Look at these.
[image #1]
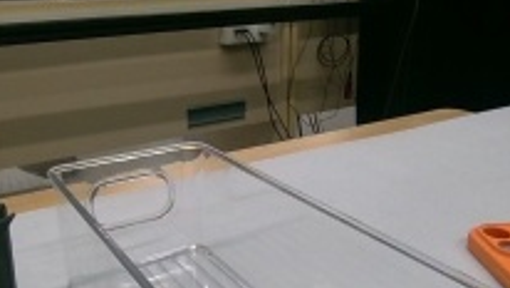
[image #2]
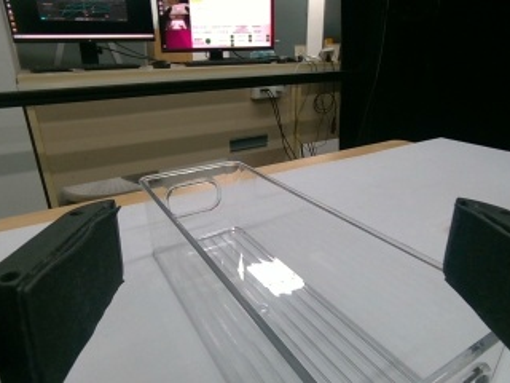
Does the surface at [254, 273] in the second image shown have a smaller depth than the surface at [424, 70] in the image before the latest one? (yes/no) Yes.
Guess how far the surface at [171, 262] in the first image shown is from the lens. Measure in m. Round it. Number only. 0.3
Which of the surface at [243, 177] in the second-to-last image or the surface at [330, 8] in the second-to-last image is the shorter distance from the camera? surface at [243, 177] in the second-to-last image
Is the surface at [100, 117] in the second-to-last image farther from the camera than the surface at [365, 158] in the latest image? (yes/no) Yes.
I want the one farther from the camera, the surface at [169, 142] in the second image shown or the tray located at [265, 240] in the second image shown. surface at [169, 142] in the second image shown
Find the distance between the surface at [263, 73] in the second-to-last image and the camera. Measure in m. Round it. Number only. 1.8
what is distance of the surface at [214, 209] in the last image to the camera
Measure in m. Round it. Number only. 0.4
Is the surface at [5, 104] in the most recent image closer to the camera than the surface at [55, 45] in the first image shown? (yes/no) Yes.
